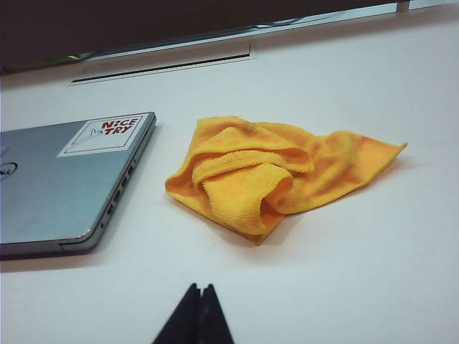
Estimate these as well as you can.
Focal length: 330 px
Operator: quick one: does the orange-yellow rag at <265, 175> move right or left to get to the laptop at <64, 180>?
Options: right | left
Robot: left
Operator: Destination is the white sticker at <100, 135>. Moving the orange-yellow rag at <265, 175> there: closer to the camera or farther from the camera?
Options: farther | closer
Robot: farther
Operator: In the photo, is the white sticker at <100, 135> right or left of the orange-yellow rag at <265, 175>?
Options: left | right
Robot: left
